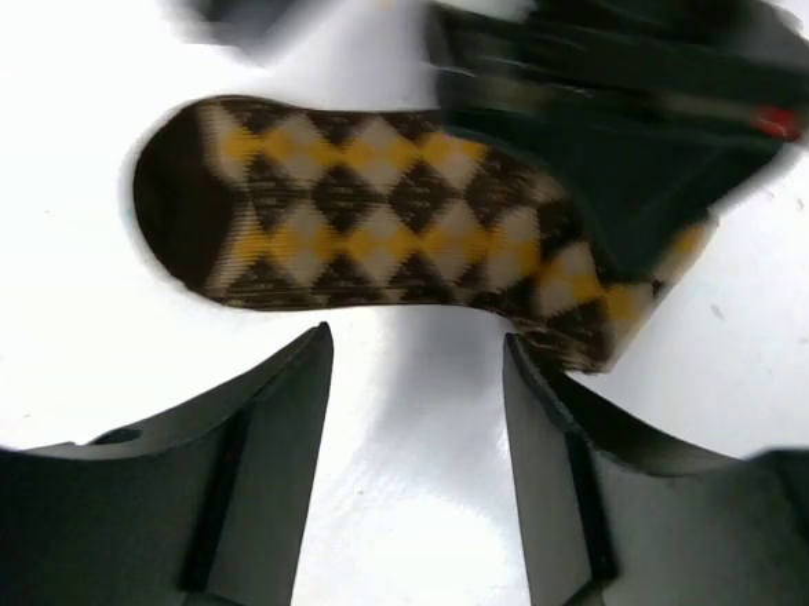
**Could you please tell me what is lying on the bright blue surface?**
The surface is white, not blue.

**How far do I shift left or right to line up with the flat argyle sock at pixel (372,207) (cm)?**
Should be 2.3 cm left.

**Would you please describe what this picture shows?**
A brown, yellow and pale diamond-patterned sock lies on a white surface, with dark gripper fingers at the bottom and a blurry dark object over it at the upper right.

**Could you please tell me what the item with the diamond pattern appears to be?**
It appears to be an argyle sock.

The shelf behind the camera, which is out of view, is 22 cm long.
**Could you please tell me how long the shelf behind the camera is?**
22 cm

